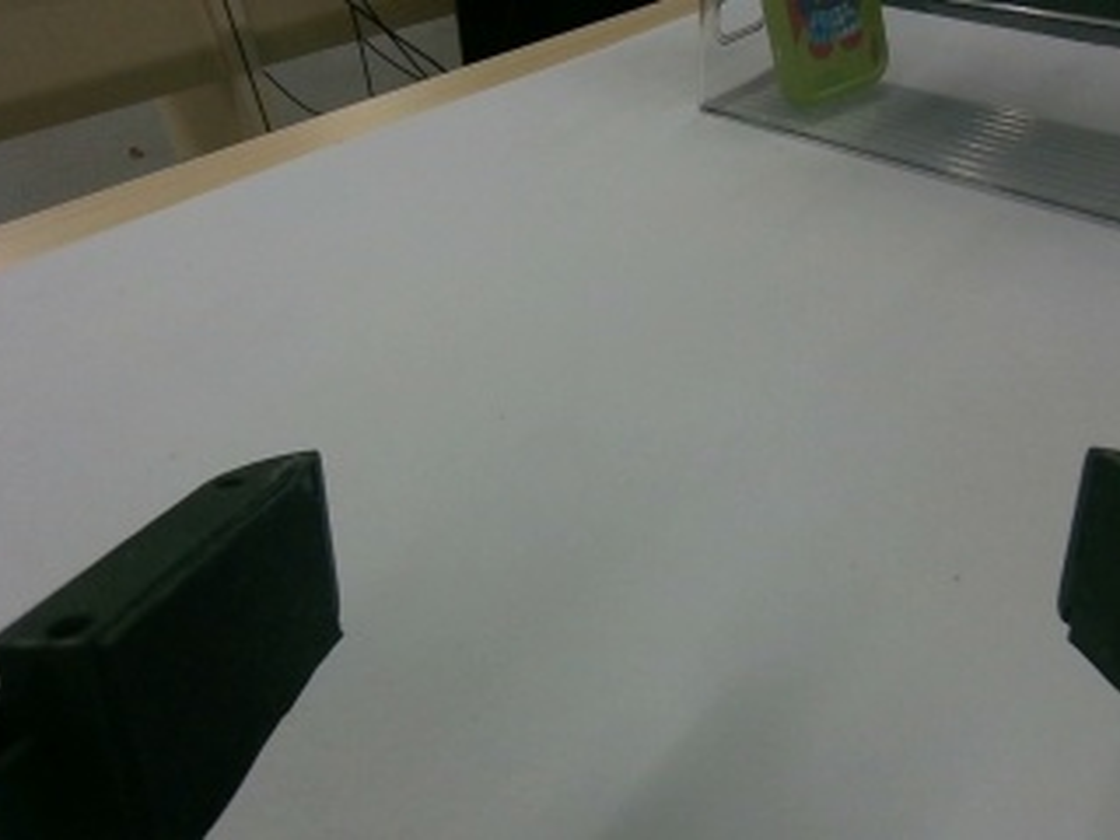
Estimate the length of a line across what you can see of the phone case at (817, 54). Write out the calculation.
Real size ≈ 5.9 cm
Opposite edges: (771, 54), (887, 54)
Size in pixels = 887 − 771 = 116 px
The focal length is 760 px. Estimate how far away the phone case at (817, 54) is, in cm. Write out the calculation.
Distance = focal length × real size / size in pixels = 760 × 5.9 / 116 = 38.7 cm
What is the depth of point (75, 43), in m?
1.300
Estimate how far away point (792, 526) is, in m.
0.205
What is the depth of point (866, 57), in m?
0.383
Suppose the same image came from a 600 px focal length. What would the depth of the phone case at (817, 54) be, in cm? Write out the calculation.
Distance = focal length × real size / size in pixels = 600 × 5.9 / 116 = 30.5 cm
